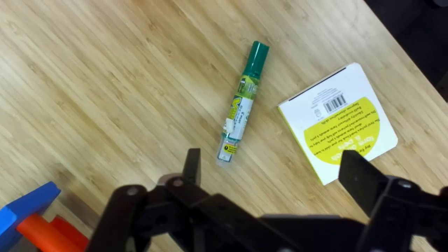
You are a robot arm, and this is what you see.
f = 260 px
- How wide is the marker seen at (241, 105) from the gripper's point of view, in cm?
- Probably around 2.0cm.
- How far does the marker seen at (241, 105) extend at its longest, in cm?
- It's 12.7cm long.
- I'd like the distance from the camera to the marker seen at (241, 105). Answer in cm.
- About 26.0cm from the camera.
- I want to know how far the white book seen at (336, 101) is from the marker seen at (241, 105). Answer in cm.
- Approximately 9.9cm.
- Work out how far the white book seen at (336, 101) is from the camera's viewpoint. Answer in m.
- 0.265m or so.
